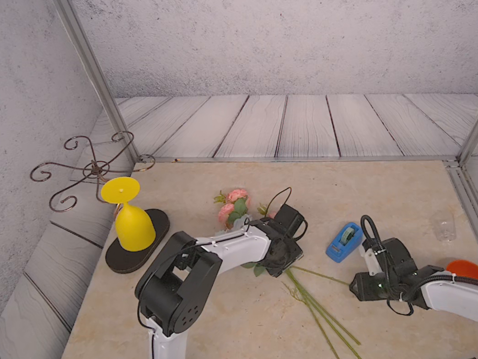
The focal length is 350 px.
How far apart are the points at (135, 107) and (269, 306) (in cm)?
74.8
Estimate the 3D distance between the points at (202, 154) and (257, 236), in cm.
68.6
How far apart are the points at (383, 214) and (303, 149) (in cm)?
36.6
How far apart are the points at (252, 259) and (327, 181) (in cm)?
56.2
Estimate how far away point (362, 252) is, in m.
0.875
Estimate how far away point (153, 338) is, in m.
0.556
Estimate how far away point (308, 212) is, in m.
1.098
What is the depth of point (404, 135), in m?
1.212
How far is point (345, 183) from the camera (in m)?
1.176
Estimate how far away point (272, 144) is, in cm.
123.2
